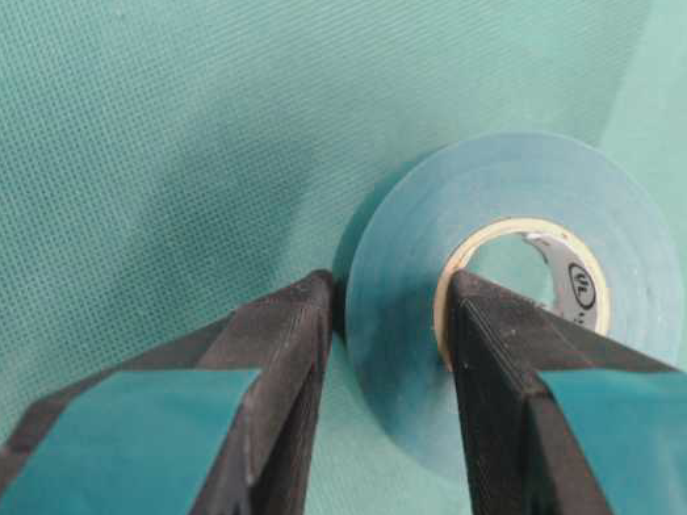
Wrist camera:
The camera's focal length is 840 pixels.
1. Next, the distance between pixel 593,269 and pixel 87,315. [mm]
110 millimetres
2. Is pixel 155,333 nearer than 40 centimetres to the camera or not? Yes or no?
yes
